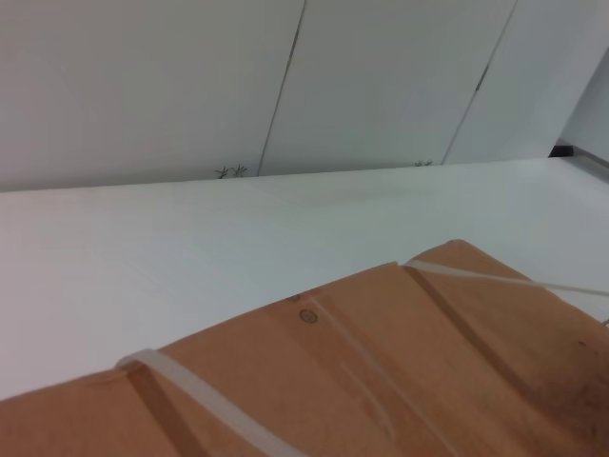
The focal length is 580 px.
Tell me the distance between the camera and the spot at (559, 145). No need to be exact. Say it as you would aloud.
One thousand three hundred twenty-eight millimetres
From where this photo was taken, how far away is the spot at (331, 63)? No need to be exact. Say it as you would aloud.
Seven hundred eighty-nine millimetres
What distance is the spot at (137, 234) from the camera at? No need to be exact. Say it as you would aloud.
Six hundred sixteen millimetres
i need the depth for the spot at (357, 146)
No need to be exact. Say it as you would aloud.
Nine hundred thirteen millimetres
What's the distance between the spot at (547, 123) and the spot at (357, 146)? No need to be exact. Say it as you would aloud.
Five hundred fourteen millimetres
